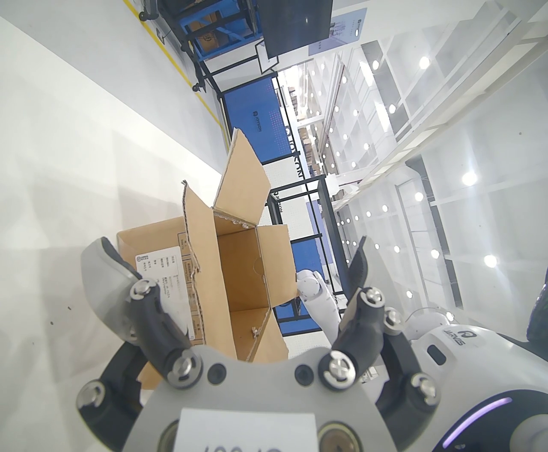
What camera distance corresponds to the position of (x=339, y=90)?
202.73 inches

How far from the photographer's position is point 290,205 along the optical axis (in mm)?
3363

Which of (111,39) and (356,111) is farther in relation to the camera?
(356,111)

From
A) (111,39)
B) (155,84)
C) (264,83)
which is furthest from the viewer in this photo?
(264,83)

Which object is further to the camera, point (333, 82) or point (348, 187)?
point (348, 187)

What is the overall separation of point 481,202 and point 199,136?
194.20 inches

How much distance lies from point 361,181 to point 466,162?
2199 millimetres

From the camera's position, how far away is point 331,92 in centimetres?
500.4

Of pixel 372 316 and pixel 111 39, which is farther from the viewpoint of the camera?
pixel 111 39

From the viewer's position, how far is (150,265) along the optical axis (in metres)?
0.267

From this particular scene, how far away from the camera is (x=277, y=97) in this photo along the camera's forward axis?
3.506 metres

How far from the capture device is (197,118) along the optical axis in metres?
2.435

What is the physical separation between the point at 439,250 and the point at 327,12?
4904 millimetres

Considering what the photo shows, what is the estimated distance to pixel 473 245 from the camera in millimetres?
3795

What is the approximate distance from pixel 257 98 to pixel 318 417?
4.237 meters

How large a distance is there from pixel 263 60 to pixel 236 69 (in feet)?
1.729

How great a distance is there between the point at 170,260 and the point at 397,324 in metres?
0.250

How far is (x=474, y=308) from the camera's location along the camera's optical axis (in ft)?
12.864

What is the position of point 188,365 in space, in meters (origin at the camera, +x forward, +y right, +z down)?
(0.058, -0.021, 0.039)

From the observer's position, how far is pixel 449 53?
2.969 meters

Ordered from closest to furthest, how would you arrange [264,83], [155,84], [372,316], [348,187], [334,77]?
[372,316]
[155,84]
[264,83]
[334,77]
[348,187]

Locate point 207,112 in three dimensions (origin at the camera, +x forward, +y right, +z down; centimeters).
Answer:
(286.2, -77.3, -165.9)

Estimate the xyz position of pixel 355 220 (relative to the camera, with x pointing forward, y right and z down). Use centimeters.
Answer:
(626.8, 289.6, -29.1)
